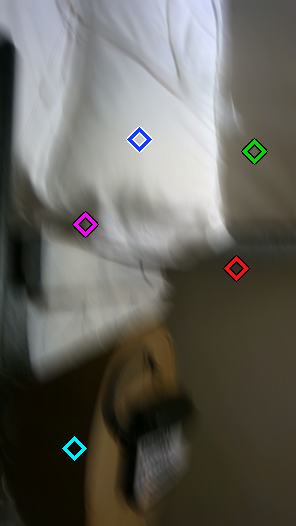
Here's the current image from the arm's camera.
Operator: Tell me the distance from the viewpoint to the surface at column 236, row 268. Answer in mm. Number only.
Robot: 767
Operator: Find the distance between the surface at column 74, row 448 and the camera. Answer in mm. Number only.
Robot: 380
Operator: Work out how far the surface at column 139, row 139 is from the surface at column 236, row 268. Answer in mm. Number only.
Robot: 522
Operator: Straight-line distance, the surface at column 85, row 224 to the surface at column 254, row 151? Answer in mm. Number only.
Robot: 441
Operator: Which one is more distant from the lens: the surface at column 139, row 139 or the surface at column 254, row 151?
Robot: surface at column 254, row 151
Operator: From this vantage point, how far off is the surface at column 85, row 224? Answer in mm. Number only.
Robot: 408
